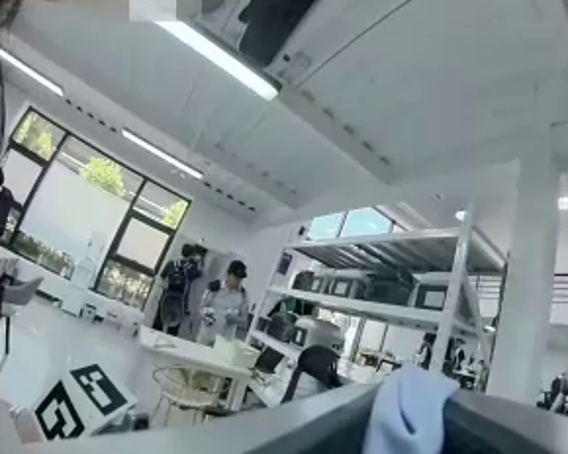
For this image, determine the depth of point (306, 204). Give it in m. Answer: 4.39 metres.
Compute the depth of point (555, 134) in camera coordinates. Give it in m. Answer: 1.34 metres.
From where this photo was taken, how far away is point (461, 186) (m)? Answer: 2.11 metres.
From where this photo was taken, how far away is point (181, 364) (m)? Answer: 2.06 metres.
